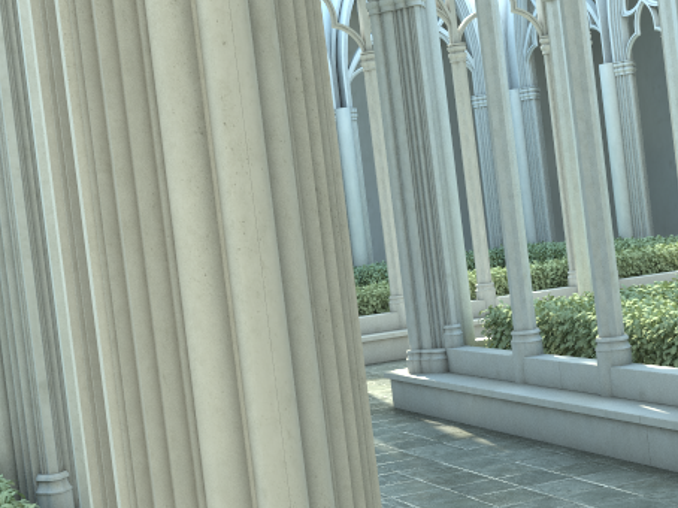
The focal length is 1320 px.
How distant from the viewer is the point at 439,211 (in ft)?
41.6

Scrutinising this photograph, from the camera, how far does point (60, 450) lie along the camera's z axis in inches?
267

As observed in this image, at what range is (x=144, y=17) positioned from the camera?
10.6 feet

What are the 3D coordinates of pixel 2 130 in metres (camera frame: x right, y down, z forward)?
(-1.73, -0.64, 6.69)

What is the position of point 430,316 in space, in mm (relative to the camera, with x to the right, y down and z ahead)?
(861, 592, 12824)

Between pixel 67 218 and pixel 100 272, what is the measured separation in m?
0.43

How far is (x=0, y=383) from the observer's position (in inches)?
269

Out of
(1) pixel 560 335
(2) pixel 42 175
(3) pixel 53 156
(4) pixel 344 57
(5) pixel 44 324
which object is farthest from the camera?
(4) pixel 344 57

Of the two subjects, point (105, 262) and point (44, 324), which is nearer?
point (105, 262)

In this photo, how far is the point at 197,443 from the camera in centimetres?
325

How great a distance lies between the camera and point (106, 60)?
10.7 feet

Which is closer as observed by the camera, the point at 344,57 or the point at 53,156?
the point at 53,156

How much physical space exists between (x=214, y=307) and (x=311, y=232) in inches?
14.1

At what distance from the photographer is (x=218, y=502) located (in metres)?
3.22

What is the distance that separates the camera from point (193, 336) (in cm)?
322

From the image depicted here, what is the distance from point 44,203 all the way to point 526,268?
21.9 feet

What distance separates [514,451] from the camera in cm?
1034

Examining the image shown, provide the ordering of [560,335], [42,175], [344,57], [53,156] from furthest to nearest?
[344,57], [560,335], [42,175], [53,156]

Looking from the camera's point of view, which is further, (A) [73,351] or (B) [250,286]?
(A) [73,351]

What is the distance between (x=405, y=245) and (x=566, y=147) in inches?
79.2

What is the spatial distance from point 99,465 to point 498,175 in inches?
318

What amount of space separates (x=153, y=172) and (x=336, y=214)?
1.73 feet

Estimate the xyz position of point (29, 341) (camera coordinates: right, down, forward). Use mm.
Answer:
(-1600, 453, 6727)
